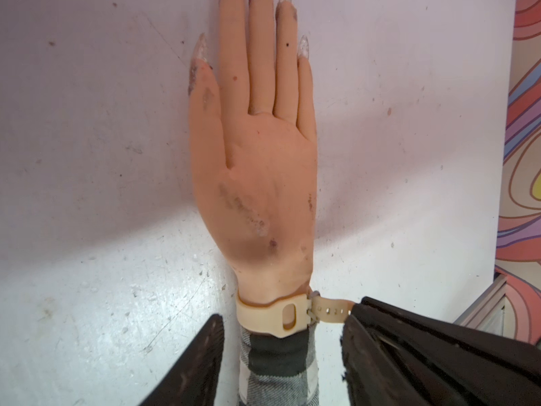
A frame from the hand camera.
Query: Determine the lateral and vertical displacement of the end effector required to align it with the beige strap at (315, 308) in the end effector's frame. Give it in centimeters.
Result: Go 2.5 cm to the right and 3.7 cm down.
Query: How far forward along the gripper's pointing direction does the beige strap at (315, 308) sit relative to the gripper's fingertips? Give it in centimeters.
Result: 4.0 cm or so.
